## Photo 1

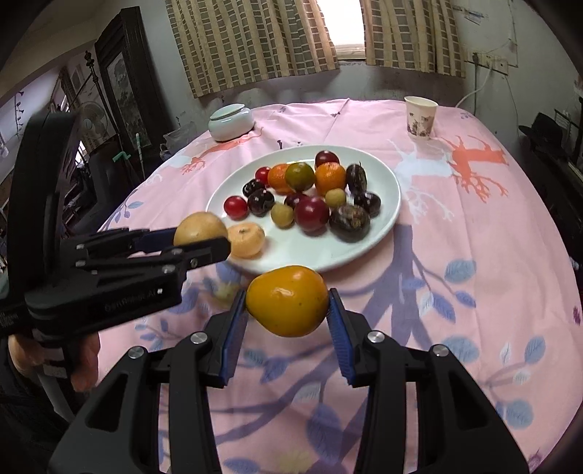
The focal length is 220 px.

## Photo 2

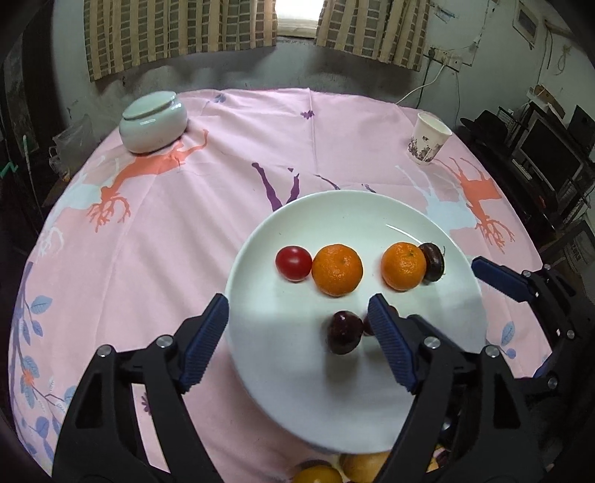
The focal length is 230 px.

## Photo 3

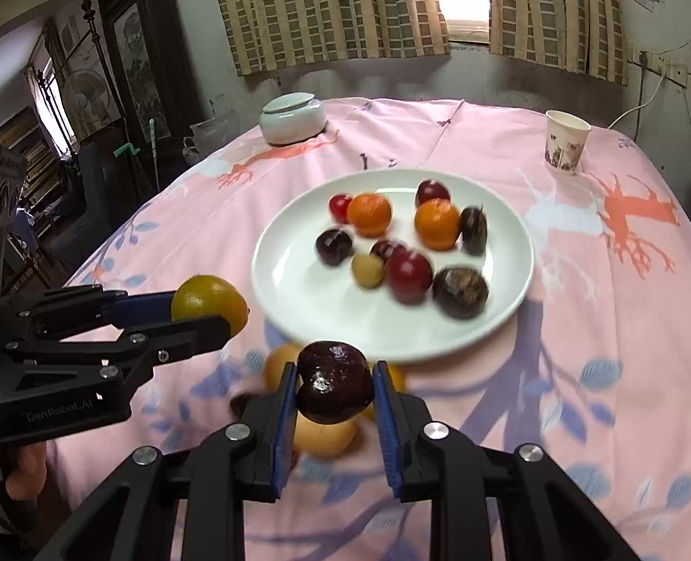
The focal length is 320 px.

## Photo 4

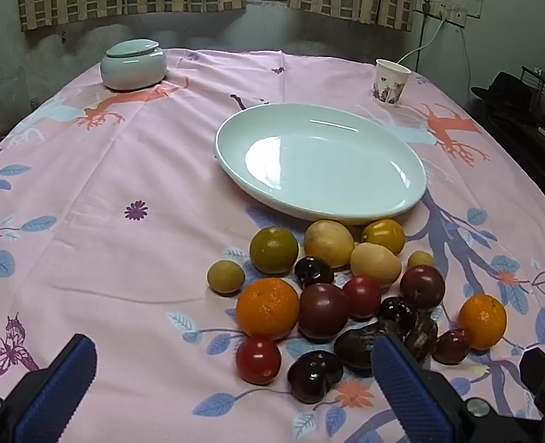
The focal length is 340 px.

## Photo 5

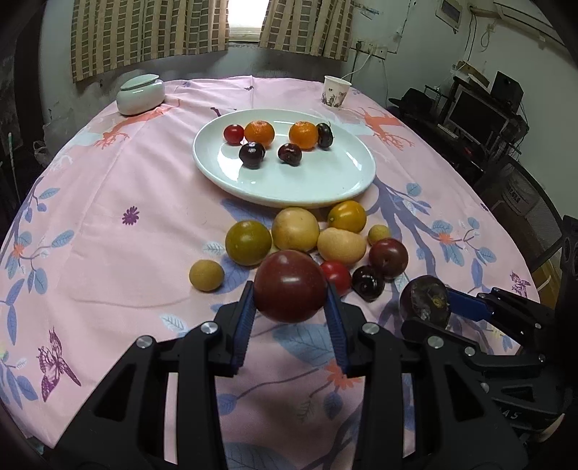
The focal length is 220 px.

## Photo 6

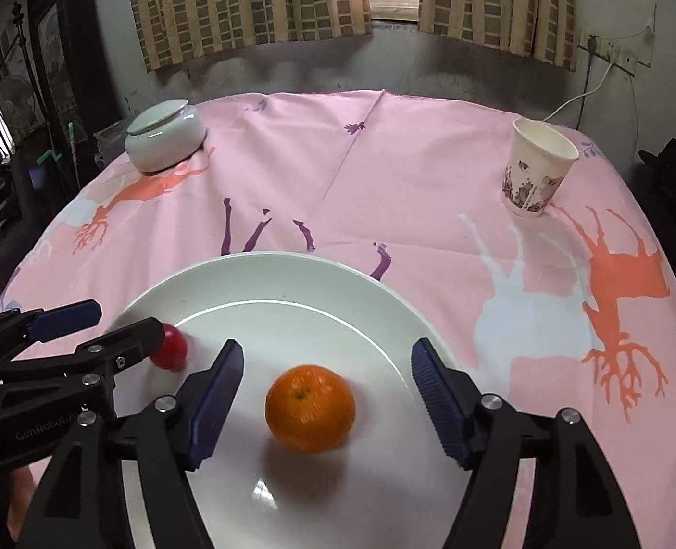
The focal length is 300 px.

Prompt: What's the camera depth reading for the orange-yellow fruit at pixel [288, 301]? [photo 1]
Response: 10.0cm

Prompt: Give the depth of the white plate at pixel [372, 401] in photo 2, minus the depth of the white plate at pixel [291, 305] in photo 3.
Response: -12.4cm

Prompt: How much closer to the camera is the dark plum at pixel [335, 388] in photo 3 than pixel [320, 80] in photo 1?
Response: 84.9cm

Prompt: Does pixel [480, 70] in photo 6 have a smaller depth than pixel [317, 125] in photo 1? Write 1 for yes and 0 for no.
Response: 0

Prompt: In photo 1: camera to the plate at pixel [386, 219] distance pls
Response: 22.2cm

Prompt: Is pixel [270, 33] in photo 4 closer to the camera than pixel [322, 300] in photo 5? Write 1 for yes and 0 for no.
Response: 0

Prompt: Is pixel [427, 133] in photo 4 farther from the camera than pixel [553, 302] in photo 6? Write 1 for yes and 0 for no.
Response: 1

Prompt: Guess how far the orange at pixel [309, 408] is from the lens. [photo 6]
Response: 12.6cm

